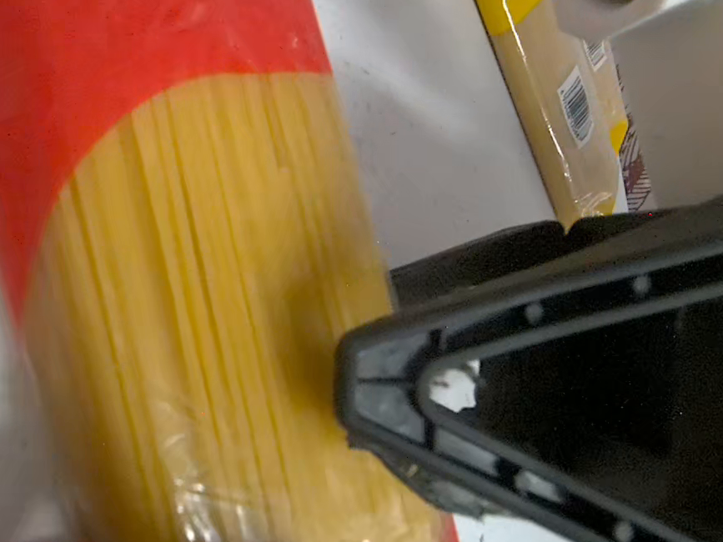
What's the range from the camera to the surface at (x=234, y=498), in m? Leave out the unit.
0.086
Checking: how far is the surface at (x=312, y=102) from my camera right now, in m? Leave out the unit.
0.114
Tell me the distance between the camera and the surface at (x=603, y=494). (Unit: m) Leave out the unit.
0.101
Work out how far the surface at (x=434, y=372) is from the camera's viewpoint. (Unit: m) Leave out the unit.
0.098
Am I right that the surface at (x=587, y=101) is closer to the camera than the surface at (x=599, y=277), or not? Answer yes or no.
no
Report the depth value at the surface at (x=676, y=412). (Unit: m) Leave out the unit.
0.117
